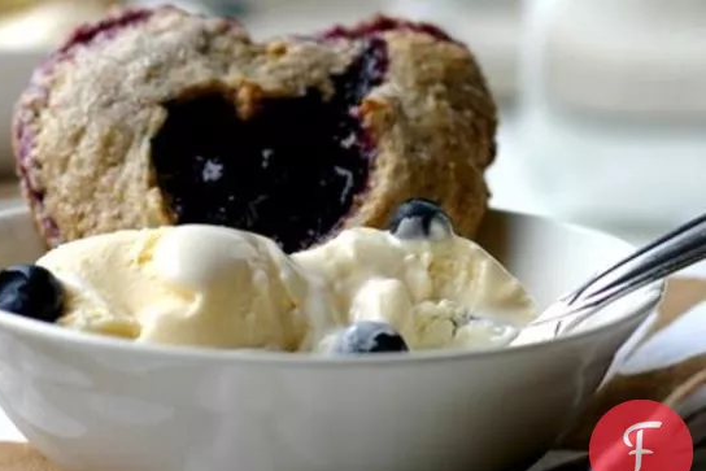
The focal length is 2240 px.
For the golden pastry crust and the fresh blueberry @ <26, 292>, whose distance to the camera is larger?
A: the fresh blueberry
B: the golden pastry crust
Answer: B: the golden pastry crust
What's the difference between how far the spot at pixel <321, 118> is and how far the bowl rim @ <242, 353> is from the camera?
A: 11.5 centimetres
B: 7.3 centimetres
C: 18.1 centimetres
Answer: A: 11.5 centimetres
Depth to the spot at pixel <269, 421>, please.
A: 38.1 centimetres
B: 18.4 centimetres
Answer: A: 38.1 centimetres
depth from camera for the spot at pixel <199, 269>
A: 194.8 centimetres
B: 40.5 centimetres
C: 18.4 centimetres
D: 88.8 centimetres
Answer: B: 40.5 centimetres
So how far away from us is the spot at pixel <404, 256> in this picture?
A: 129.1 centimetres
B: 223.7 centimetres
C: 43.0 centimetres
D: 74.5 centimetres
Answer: C: 43.0 centimetres
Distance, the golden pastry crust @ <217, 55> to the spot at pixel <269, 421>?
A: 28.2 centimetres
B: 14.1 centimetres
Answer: B: 14.1 centimetres
